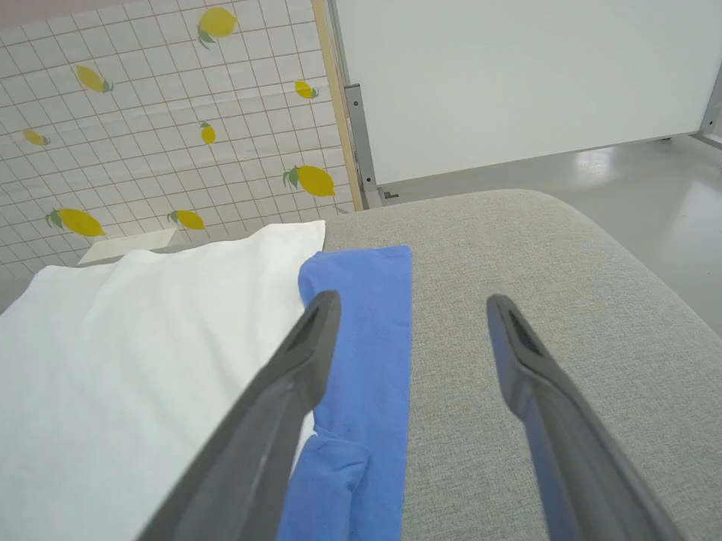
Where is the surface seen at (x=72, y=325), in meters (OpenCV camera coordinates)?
(-0.270, 0.052, 0.370)

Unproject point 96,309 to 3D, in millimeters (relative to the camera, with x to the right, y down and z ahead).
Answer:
(-257, 38, 384)

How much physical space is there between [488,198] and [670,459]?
341 millimetres

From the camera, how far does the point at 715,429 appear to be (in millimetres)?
209

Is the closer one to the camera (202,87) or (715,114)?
(202,87)

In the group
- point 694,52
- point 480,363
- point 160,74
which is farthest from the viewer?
point 694,52

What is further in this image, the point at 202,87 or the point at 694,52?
the point at 694,52

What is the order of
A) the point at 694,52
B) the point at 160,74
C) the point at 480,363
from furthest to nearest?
the point at 694,52 > the point at 160,74 > the point at 480,363

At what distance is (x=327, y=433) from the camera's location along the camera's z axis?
9.19 inches

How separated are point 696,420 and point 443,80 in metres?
0.96

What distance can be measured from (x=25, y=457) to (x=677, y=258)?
1137 mm

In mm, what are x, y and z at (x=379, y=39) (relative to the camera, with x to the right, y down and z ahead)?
(46, -565, 895)

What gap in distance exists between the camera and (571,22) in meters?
0.89

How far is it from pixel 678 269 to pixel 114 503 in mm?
1049

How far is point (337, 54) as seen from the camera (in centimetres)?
83.2

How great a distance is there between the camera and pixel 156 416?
27.3 centimetres

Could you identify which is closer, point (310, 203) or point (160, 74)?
point (160, 74)

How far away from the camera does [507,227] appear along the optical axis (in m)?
0.41

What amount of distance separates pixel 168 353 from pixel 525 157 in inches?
44.46

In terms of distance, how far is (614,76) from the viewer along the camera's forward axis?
976mm

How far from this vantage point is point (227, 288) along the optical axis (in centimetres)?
37.4

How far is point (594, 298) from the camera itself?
30.8 cm

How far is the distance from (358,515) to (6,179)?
111.3 cm
